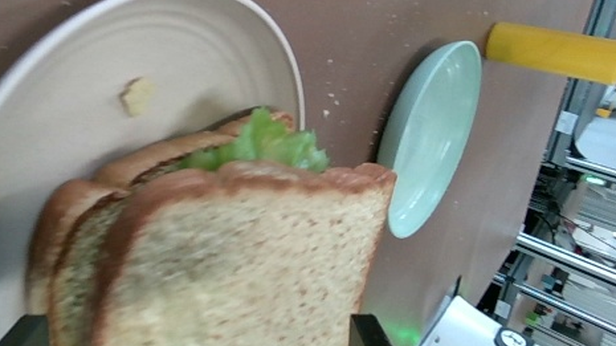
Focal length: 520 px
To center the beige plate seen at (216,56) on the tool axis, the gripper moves 0.2 cm right and 9.1 cm up.
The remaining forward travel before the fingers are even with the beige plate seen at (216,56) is 9.4 cm.
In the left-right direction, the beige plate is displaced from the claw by 0.2 cm right.
